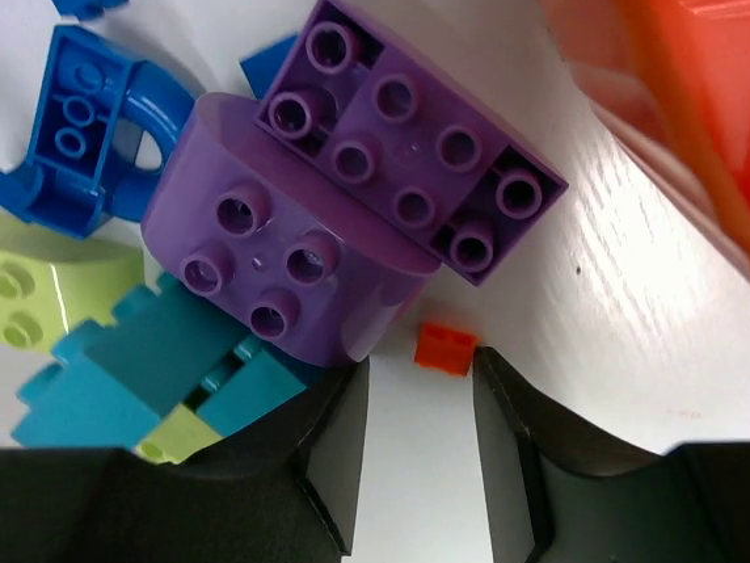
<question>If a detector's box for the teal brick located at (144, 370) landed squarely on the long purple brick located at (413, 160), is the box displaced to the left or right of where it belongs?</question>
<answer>right</answer>
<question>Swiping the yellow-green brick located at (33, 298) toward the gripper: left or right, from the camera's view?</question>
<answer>right</answer>
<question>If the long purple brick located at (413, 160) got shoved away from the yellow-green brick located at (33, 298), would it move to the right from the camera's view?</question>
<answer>yes</answer>
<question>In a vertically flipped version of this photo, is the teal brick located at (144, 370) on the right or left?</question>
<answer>left</answer>
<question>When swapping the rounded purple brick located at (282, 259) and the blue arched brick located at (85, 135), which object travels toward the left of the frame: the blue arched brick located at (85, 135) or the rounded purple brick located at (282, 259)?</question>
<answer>the rounded purple brick</answer>
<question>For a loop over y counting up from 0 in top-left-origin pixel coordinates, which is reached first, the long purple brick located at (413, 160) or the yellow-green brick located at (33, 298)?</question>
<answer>the long purple brick</answer>
